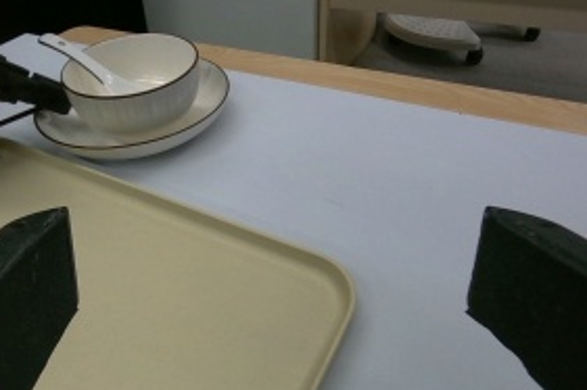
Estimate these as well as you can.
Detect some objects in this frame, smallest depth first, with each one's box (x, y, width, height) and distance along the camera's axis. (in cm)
- white spoon: [40, 33, 108, 61]; 39.5 cm
- white bowl: [61, 33, 137, 100]; 41.0 cm
- white plate: [33, 58, 197, 103]; 41.4 cm
- office chair: [384, 15, 155, 50]; 167.7 cm

